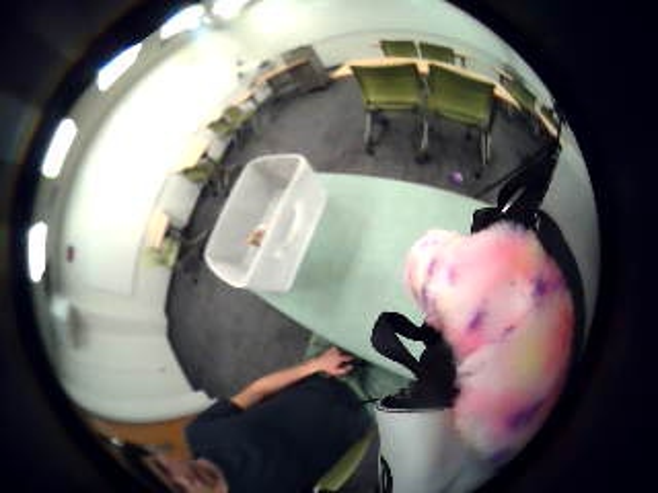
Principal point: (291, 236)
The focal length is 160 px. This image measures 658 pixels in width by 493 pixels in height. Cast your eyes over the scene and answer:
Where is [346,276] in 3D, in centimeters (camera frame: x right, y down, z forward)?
(13.9, 10.4, 39.1)

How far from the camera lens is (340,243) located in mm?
427

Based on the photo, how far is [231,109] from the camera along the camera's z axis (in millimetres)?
1906

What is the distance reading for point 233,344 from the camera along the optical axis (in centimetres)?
134.7

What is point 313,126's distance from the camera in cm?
178.5

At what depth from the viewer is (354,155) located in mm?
1362

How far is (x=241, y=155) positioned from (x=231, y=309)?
220.9 centimetres

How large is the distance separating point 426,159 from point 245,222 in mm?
1512

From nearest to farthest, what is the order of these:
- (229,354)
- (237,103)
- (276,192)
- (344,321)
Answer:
1. (344,321)
2. (276,192)
3. (229,354)
4. (237,103)

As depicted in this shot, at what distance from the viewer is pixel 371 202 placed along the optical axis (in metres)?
0.418

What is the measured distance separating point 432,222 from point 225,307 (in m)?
1.791

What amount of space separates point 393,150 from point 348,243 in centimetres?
134.3

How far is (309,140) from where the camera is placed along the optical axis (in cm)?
171.5

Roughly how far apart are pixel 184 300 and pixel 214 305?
0.749m

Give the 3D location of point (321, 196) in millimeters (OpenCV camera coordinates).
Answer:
(86, -117, 456)

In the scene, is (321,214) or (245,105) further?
(245,105)

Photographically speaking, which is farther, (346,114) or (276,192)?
(346,114)

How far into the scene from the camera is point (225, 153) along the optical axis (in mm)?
2593

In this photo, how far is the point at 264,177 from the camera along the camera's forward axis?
50.2 cm

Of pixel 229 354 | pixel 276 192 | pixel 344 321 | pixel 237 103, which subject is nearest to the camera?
pixel 344 321

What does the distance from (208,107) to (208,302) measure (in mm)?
3086

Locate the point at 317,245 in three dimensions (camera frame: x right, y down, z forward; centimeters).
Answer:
(7.3, 2.8, 45.6)

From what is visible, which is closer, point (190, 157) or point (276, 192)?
point (276, 192)
